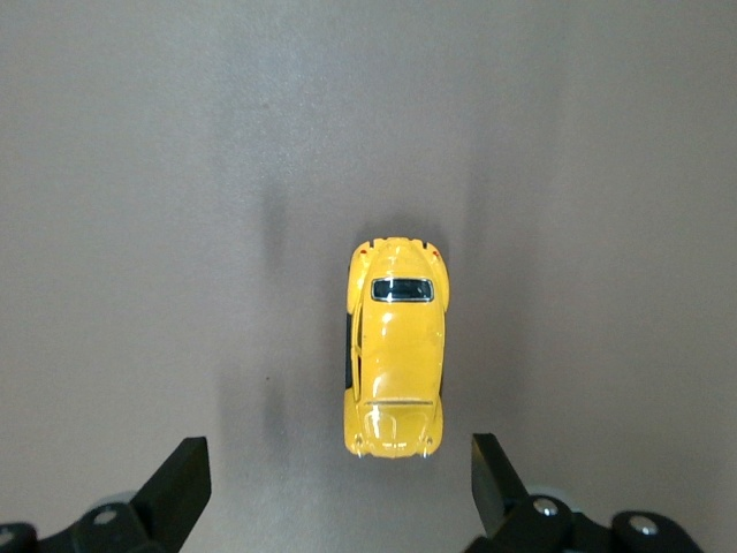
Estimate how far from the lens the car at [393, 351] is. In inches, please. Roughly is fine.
The estimated depth of the car at [393, 351] from the camera is 8 in.
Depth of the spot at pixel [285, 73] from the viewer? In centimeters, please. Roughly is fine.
The estimated depth of the spot at pixel [285, 73] from the camera is 21 cm.
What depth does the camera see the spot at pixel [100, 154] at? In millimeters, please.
From where the picture was taken, the spot at pixel [100, 154] is about 208 mm away.
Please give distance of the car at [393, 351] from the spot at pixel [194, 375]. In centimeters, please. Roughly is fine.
Measured in 3D, the distance from the car at [393, 351] to the spot at pixel [194, 375] is 11 cm.
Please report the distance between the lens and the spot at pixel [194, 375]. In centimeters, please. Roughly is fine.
The range from the camera to the spot at pixel [194, 375] is 23 cm.
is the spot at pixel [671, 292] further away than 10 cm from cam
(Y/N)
Y.
